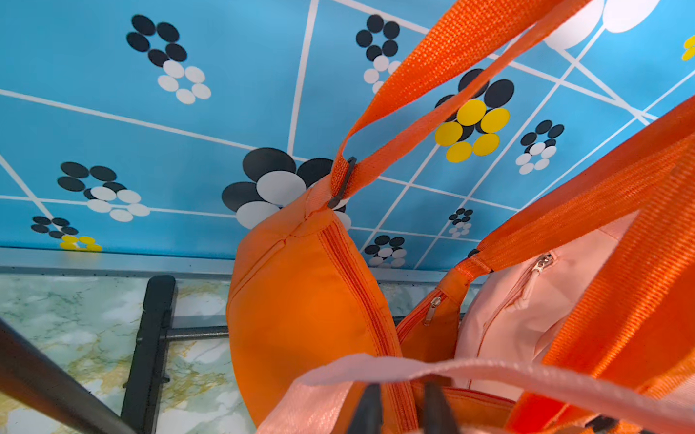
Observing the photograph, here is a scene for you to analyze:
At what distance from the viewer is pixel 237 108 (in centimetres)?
32.5

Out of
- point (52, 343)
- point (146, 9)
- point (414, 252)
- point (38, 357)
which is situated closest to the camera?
point (38, 357)

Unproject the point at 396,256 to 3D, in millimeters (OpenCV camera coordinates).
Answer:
(88, 63, 552)

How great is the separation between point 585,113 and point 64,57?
1.659 feet

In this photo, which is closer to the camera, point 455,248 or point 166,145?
point 166,145

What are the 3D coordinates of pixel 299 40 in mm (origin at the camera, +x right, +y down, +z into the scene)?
(-37, -138, 281)

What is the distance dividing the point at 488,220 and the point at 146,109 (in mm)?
457

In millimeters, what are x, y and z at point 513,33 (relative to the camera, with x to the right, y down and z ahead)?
(53, -54, 96)

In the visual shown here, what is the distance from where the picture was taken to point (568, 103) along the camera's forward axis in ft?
1.136

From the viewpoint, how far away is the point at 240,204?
1.389ft

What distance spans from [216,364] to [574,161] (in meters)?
0.521

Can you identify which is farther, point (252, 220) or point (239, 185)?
point (252, 220)

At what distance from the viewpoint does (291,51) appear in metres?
0.287

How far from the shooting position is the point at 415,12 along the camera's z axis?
0.882 ft

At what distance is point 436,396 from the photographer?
78 millimetres

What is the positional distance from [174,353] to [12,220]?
212 millimetres

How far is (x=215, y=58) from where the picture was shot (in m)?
0.288

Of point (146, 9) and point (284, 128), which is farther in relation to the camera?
point (284, 128)

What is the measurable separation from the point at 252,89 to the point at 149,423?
31.0 centimetres

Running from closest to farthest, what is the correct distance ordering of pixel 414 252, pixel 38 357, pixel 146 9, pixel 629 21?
1. pixel 38 357
2. pixel 146 9
3. pixel 629 21
4. pixel 414 252

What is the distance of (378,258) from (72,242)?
392 millimetres

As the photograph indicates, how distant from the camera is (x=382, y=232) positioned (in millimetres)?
498

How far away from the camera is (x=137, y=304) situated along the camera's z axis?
1.360 feet
